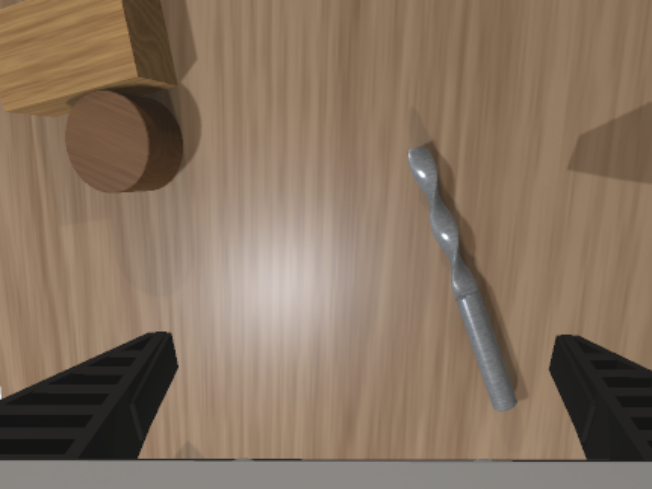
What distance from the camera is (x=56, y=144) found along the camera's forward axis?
1.010ft

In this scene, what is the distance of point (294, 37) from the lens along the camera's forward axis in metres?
0.252

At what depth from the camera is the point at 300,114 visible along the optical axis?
0.840 feet

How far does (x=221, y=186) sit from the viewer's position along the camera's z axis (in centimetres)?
27.6

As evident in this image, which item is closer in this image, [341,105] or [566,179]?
[566,179]

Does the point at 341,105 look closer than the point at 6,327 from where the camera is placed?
Yes

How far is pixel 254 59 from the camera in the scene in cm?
26.1

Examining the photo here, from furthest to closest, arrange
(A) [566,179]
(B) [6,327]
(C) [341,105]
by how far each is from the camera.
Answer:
(B) [6,327]
(C) [341,105]
(A) [566,179]

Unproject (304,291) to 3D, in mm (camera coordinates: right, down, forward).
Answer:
(-10, 23, 267)

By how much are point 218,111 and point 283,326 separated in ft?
0.358

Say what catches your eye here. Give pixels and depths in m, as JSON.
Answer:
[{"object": "block", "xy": [79, 44], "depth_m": 0.259}, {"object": "cylinder", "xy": [123, 143], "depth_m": 0.261}]

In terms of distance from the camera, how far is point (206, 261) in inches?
11.22

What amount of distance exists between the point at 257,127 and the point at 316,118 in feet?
0.099

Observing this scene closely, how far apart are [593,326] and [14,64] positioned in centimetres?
28.9

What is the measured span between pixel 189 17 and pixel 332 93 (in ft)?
0.261

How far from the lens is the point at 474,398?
9.59 inches

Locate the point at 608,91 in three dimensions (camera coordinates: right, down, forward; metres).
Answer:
(0.112, -0.060, 0.208)

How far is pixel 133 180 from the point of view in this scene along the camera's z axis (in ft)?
0.858
